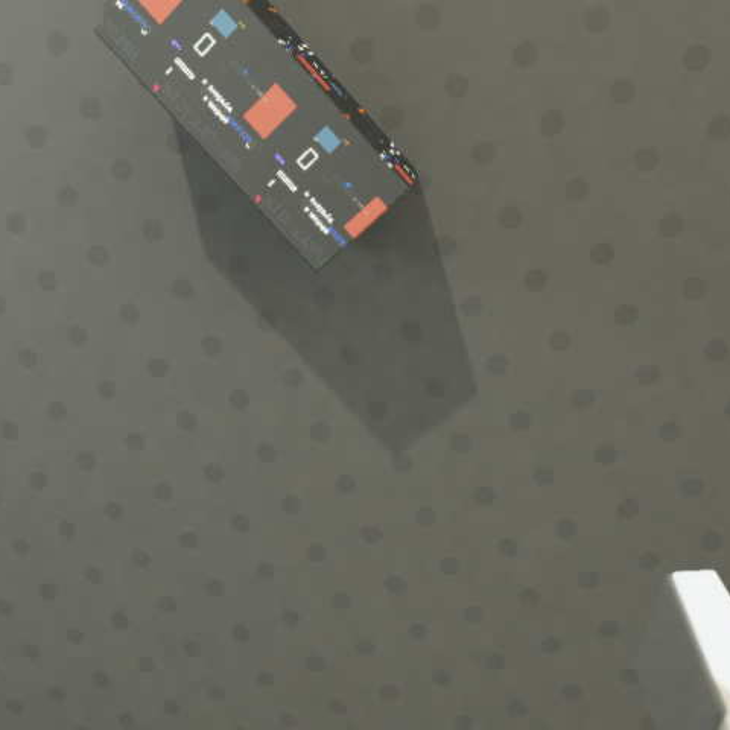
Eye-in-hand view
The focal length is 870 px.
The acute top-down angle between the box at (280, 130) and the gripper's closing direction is 49°.
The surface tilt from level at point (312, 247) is 0°.
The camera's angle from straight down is 19°.
